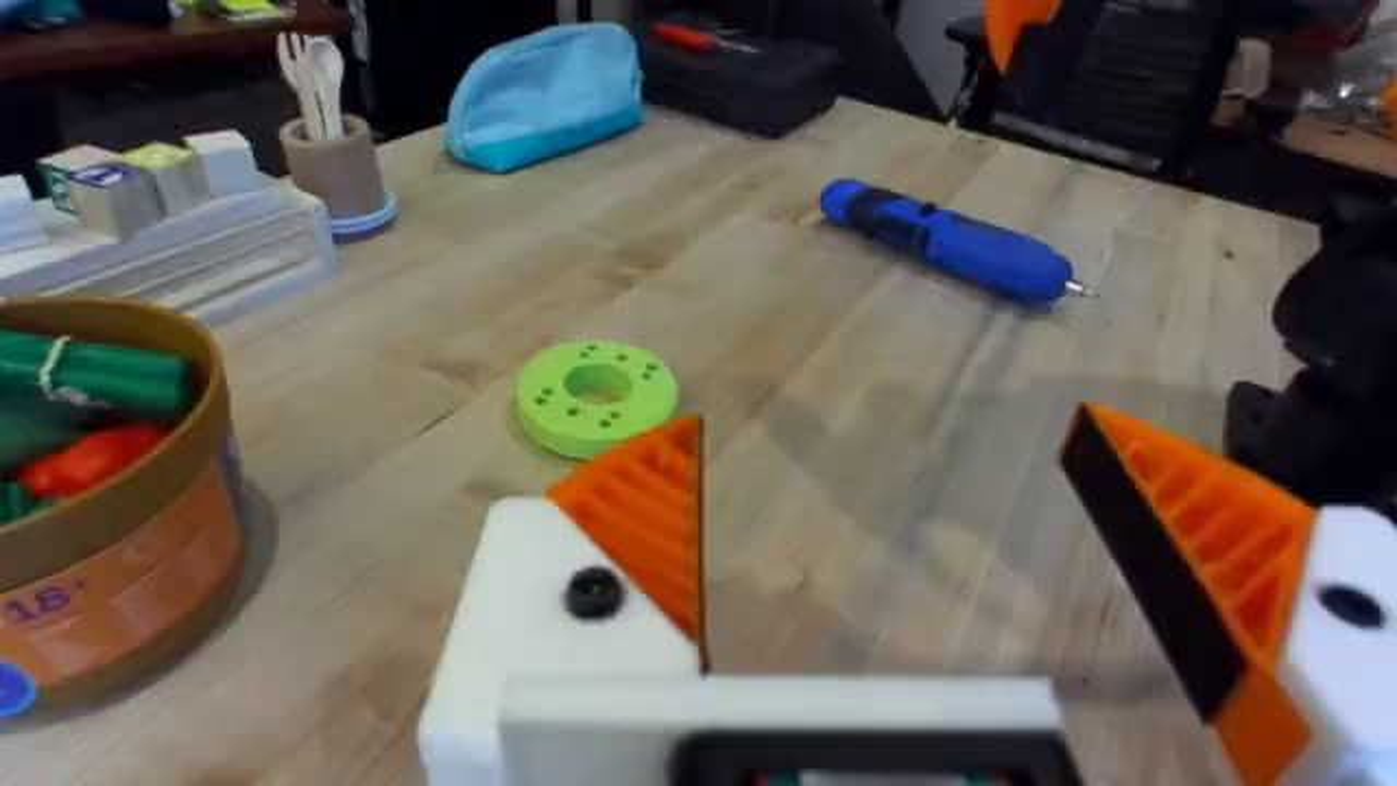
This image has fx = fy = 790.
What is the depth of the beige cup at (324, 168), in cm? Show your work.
Actual size ≈ 5.5 cm
Opposite edges: (293, 176), (374, 156)
Size in pixels = √((374 - 293)² + (176 - 156)²) = 83 px
Depth = focal length × actual size / size in pixels = 790 × 5.5 / 83 = 52.3 cm
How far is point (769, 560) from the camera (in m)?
0.373
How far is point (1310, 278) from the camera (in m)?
0.331
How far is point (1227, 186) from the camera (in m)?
1.431
